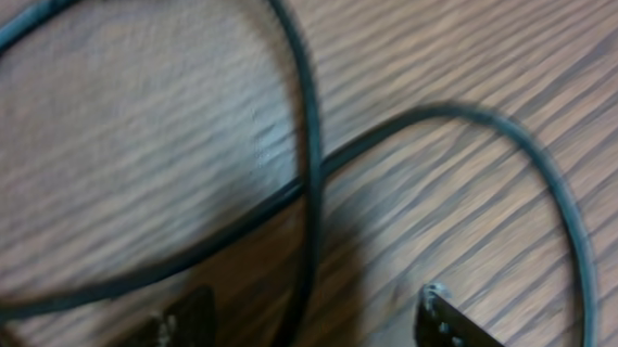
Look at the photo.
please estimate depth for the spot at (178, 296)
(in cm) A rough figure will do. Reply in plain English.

Seen from the camera, the spot at (178, 296) lies at a depth of 10 cm.

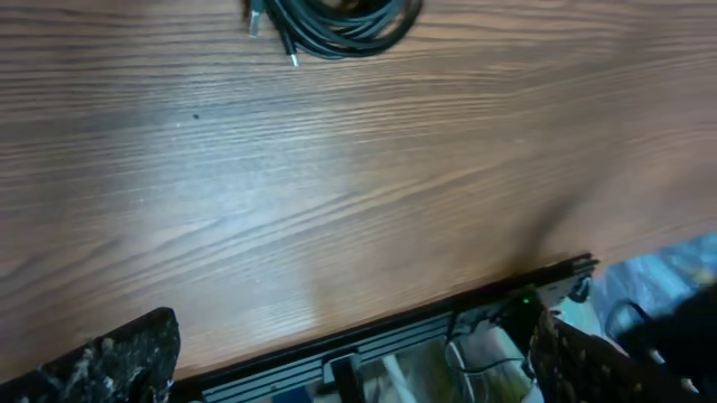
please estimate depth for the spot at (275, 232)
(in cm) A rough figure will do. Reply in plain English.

Seen from the camera, the spot at (275, 232) lies at a depth of 30 cm.

